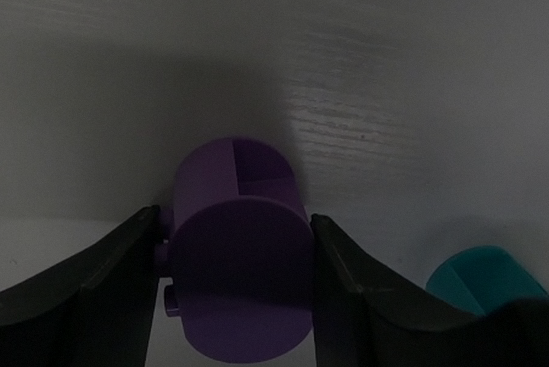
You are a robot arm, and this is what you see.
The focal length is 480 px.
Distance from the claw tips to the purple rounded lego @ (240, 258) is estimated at 32 mm.
